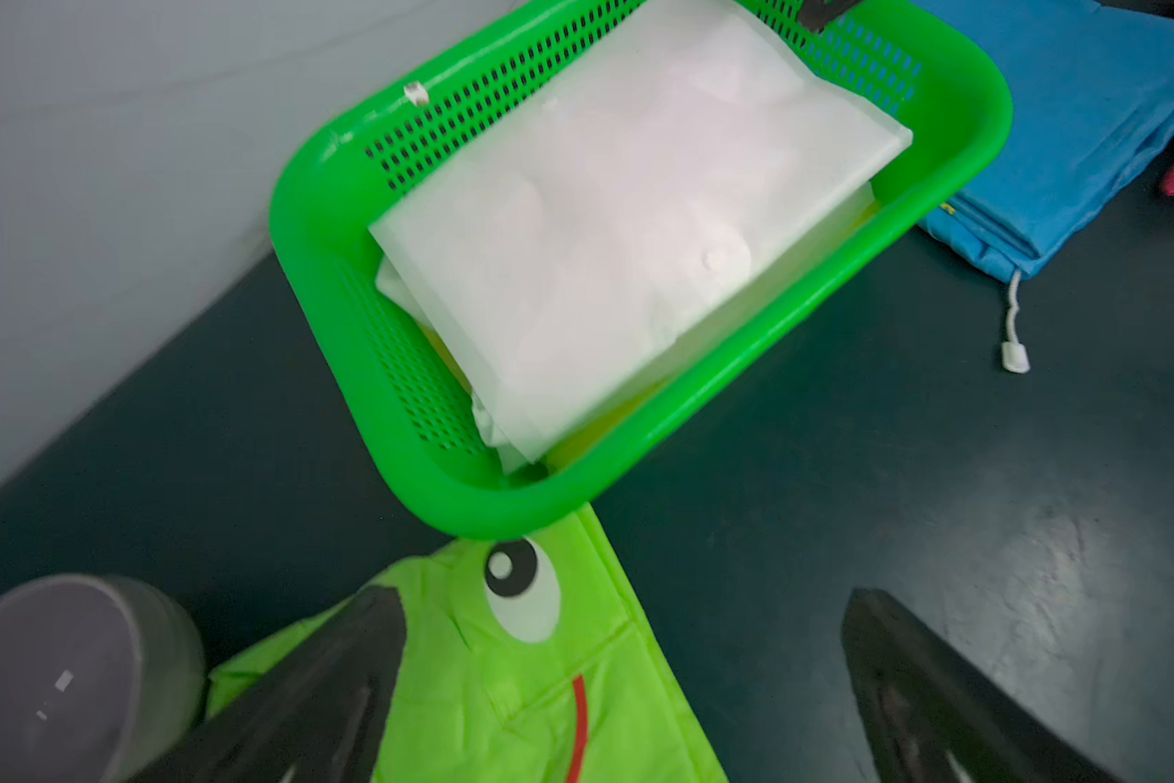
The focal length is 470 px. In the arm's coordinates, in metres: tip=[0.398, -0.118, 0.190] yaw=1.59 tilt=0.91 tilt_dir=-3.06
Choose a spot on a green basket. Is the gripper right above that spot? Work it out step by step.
Green basket: at (889, 53)
Where the gripper would land: (655, 601)
Offset right in the image ~ 0.152 m
Offset up in the image ~ 0.277 m
Image right, in the arm's axes = (cos(yaw), sin(yaw)) = (cos(1.59), sin(1.59)) = (-0.019, 1.000)
Image up, in the arm's axes = (-sin(yaw), cos(yaw)) = (-1.000, -0.019)
Move = offset right * image right + offset up * image up = 0.152 * (-0.019, 1.000) + 0.277 * (-1.000, -0.019) = (-0.280, 0.147) m
New position = tip + move = (0.398, -0.118) + (-0.280, 0.147) = (0.118, 0.029) m
Length of the move = sqrt((-0.280)**2 + 0.147**2) = 0.316 m
Lined up (within 0.02 m)? 0.316 >= 0.02, so no
